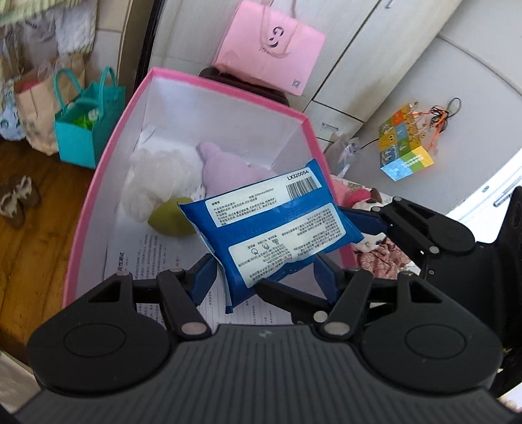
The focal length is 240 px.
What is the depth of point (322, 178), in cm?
19.5
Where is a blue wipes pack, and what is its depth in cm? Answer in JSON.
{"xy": [273, 229], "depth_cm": 16.8}
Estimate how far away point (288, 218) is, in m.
0.175
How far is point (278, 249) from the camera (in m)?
0.164
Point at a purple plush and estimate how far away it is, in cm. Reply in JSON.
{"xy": [228, 170], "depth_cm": 28.9}
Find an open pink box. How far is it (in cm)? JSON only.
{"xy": [98, 182], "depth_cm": 13.2}
